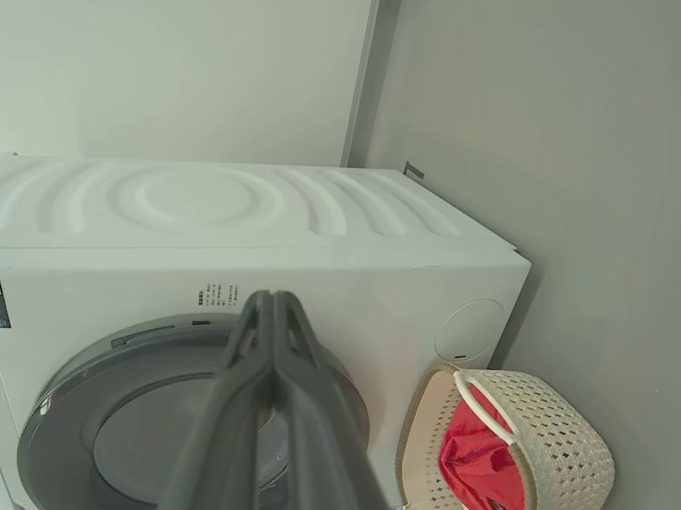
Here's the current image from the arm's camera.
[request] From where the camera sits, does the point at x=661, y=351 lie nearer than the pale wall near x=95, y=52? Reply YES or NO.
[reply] YES
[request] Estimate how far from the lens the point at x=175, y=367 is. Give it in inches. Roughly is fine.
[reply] ~19 inches
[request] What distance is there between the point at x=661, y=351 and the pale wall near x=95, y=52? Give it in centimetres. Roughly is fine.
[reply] ~109 centimetres
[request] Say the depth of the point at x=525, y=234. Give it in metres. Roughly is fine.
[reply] ~0.70 metres
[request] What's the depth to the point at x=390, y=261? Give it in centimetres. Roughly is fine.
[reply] ~55 centimetres
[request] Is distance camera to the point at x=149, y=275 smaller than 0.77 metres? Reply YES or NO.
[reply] YES
